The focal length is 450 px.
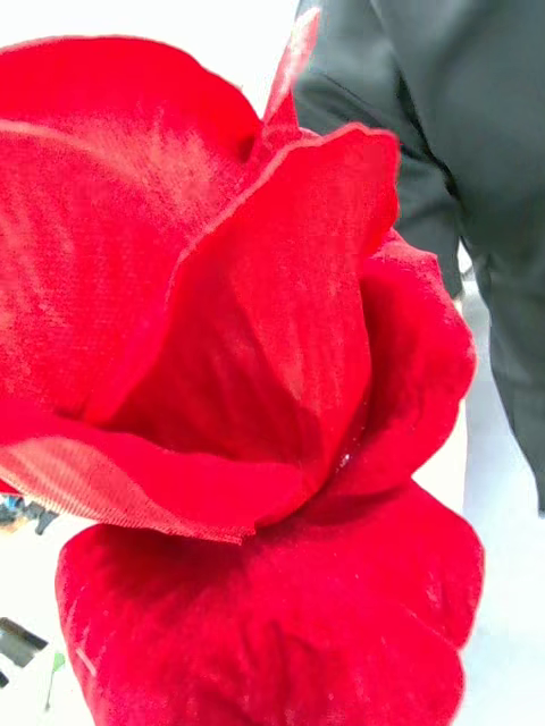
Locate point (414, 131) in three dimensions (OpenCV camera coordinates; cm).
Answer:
(11.3, -17.8, 33.6)

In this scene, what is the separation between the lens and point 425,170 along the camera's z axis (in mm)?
341

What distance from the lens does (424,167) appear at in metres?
0.340

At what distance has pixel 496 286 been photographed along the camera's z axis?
1.298 ft

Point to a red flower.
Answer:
(239, 374)

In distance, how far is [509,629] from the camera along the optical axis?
1131 mm

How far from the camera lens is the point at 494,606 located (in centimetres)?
118.5

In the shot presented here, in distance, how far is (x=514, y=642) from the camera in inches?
43.57

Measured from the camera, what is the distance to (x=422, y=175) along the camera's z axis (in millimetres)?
341

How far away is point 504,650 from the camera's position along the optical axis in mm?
1105
